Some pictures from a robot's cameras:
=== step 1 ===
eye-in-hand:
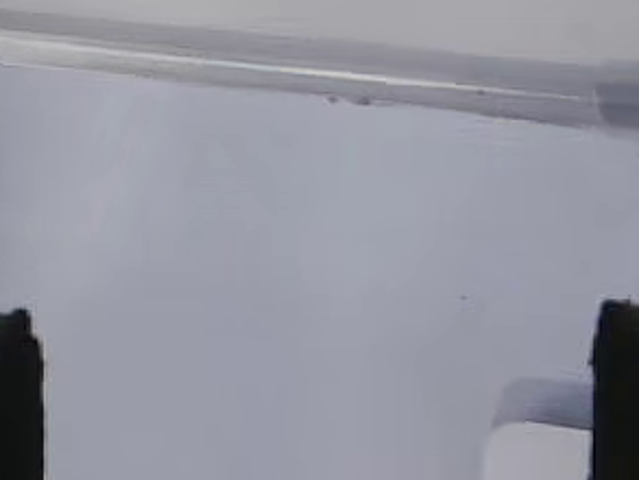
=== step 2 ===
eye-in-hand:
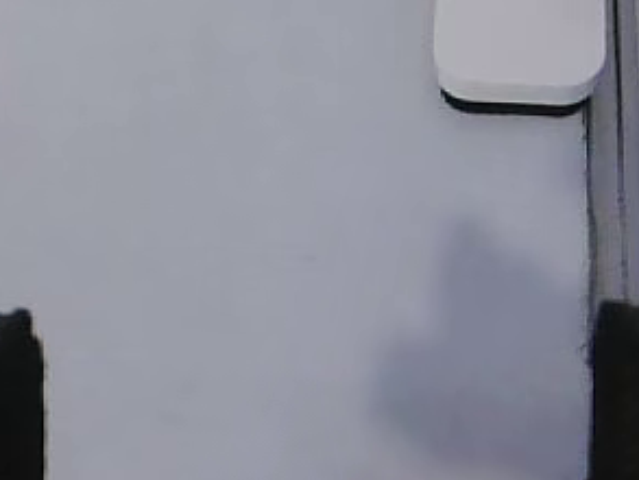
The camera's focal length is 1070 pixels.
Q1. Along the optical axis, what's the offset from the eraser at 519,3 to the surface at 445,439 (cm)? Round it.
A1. -7 cm

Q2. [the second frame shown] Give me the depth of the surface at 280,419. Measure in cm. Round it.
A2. 34 cm

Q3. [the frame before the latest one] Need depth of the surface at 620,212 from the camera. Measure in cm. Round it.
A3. 45 cm

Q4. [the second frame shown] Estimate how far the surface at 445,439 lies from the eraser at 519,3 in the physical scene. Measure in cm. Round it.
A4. 17 cm

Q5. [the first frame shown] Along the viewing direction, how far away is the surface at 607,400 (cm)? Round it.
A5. 11 cm

